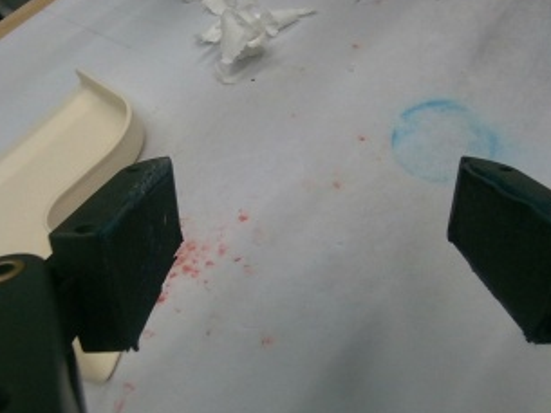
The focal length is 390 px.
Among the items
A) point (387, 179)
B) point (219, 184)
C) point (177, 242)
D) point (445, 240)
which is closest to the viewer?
point (177, 242)

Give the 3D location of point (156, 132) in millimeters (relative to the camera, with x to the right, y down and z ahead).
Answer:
(-70, -44, 235)

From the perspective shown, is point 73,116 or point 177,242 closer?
point 177,242

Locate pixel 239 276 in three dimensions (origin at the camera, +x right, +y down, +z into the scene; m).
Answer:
(-0.015, 0.030, 0.168)

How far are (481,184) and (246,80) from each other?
0.175m

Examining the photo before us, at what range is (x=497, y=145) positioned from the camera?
6.58 inches

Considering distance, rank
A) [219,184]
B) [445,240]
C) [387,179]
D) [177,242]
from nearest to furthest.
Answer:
[177,242] < [445,240] < [387,179] < [219,184]

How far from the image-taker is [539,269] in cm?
7.7

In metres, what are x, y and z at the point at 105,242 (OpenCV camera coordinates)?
(-0.031, 0.007, 0.074)

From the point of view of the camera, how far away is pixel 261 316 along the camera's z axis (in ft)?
0.510

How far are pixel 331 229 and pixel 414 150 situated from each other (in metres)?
0.055

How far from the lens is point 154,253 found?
0.096 meters

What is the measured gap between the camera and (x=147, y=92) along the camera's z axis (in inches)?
10.21

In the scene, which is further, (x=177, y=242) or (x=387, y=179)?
(x=387, y=179)

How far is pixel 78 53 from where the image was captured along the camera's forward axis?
313mm

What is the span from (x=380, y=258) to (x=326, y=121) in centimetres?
8.2

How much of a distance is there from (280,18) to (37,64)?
203mm

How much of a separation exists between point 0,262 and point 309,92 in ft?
0.573

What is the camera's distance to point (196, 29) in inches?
11.26

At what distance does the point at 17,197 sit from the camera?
0.236 metres

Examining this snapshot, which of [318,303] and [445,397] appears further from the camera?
[318,303]

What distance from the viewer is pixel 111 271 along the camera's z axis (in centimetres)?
7.6

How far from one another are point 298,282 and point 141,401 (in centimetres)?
7.5
